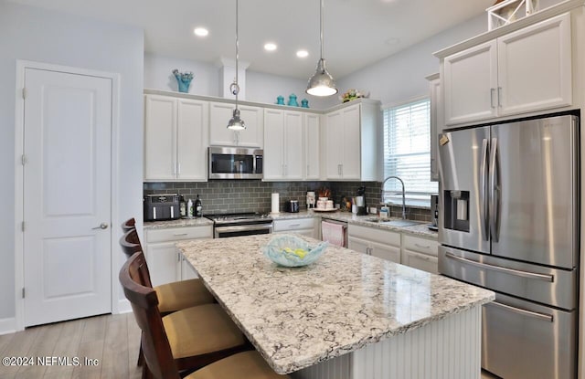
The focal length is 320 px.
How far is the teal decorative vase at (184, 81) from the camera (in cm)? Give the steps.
Edges: (183, 72), (183, 92)
Physical size ≈ 25.9 cm
Size in pixels = 92 - 72 = 20 px
Depth = focal length · physical size / size in pixels = 320 · 25.9 / 20 = 414.4 cm
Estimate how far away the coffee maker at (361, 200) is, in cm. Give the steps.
Edges: (360, 186), (362, 215)
Physical size ≈ 38.7 cm
Size in pixels = √((362 - 360)² + (215 - 186)²) = 29 px
Depth = focal length · physical size / size in pixels = 320 · 38.7 / 29 = 427.0 cm
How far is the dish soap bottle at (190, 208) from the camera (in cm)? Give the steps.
Edges: (189, 198), (190, 217)
Physical size ≈ 24.2 cm
Size in pixels = √((190 - 189)² + (217 - 198)²) = 19 px
Depth = focal length · physical size / size in pixels = 320 · 24.2 / 19 = 407.6 cm
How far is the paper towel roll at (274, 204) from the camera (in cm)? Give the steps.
Edges: (275, 192), (275, 213)
Physical size ≈ 30.0 cm
Size in pixels = 213 - 192 = 21 px
Depth = focal length · physical size / size in pixels = 320 · 30.0 / 21 = 457.1 cm
